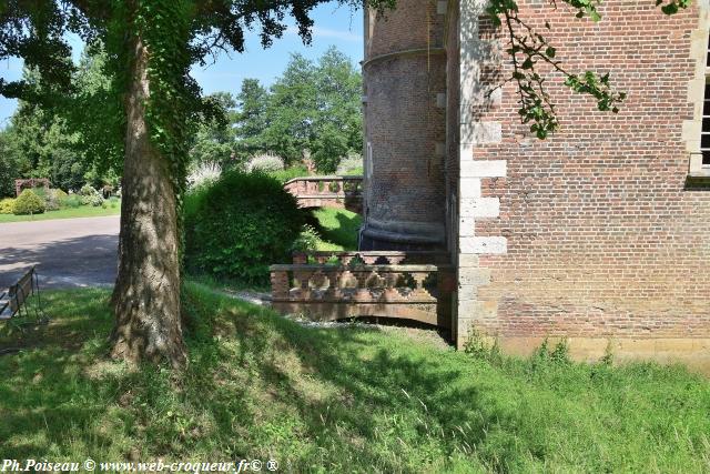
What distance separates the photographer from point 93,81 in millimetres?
33344

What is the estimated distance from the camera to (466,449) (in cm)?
526

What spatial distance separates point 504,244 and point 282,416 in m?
4.57

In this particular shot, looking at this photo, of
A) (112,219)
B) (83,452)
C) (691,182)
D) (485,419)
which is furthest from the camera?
(112,219)

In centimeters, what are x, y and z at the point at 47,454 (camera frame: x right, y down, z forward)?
(-235, 166, 404)

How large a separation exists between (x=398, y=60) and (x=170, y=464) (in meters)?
11.9

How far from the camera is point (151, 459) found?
4.40 metres

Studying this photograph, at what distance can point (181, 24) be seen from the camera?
18.6 ft

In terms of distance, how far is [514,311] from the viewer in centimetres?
842

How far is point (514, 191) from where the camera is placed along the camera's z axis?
8.27 meters

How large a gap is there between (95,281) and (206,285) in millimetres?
2592

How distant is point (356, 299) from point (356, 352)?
224 centimetres

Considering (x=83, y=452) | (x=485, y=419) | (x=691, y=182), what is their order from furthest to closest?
(x=691, y=182) > (x=485, y=419) > (x=83, y=452)

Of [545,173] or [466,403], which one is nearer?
[466,403]

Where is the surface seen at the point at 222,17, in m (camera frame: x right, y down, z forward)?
(-2.23, -3.69, 8.87)

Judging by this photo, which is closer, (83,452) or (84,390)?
(83,452)

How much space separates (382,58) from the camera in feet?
47.0

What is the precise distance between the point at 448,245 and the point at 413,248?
1818 millimetres

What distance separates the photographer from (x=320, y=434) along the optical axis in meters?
5.28

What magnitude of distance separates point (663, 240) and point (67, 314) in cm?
881

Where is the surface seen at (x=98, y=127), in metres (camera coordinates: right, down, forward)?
(-3.10, -1.32, 6.37)

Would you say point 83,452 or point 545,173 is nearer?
point 83,452

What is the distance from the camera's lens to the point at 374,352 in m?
7.91
